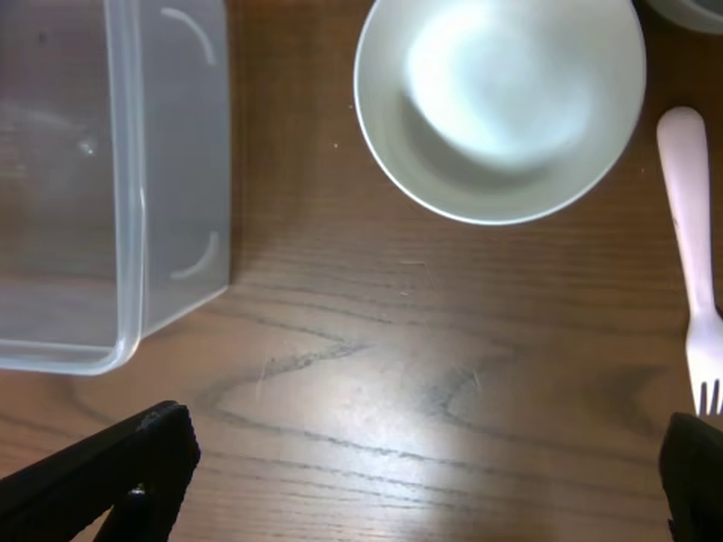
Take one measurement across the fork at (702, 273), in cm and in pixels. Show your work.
Actual size ≈ 15.8 cm
Edge pixels: (680, 107), (721, 413)
Size in pixels = √((721 − 680)² + (413 − 107)²) = 309 px
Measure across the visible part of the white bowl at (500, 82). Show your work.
Actual size ≈ 11.6 cm
Edge pixels: (357, 112), (639, 112)
Size in pixels = 639 − 357 = 282 px
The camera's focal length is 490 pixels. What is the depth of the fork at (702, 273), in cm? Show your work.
Depth = focal length × actual size ÷ size in pixels = 490 × 15.8 ÷ 309 = 25.1 cm
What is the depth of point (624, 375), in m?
0.26
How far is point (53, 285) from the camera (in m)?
0.29
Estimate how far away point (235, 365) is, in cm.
28.6
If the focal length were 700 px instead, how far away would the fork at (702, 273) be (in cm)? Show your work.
Depth = focal length × actual size ÷ size in pixels = 700 × 15.8 ÷ 309 = 35.8 cm
